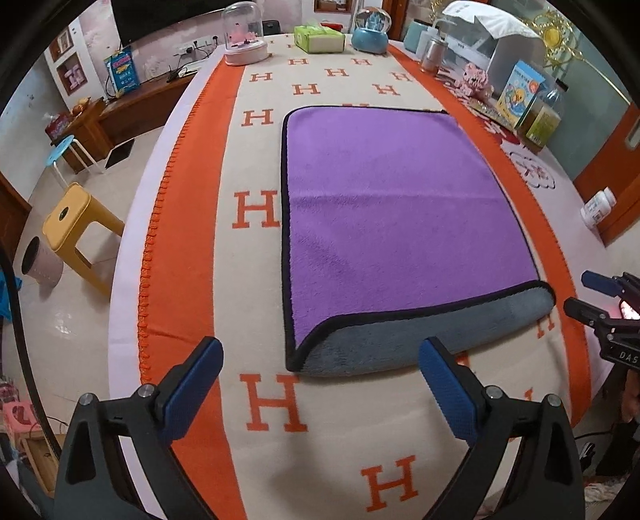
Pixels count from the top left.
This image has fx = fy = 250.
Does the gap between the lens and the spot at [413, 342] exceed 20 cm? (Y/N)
N
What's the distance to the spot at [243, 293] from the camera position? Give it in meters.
0.19 m
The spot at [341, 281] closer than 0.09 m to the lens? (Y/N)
N
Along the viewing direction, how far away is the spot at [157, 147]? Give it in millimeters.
269 mm
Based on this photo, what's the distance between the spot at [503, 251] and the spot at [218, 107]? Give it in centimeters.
45 cm
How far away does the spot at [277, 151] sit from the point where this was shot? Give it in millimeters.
260 mm
